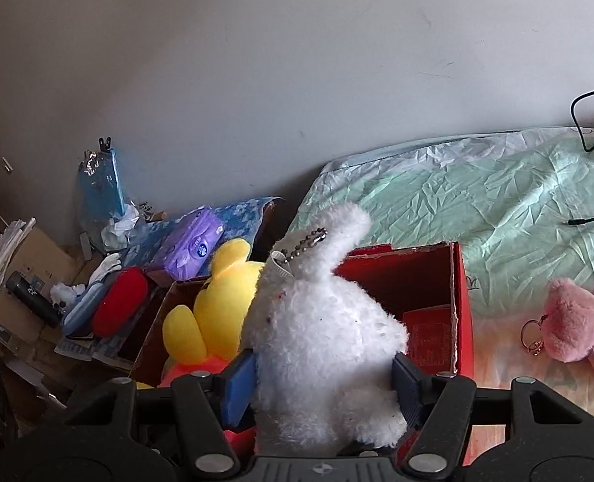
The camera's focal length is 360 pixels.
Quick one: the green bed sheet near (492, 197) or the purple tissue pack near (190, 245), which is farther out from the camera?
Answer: The purple tissue pack.
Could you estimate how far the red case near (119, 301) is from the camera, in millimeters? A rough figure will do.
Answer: 630 mm.
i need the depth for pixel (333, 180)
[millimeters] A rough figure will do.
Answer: 632 mm.
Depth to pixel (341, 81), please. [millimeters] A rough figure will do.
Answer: 570 mm.
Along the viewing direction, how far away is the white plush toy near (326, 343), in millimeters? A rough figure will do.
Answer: 120 mm.
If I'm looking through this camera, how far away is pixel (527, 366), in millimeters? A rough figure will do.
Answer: 260 mm.
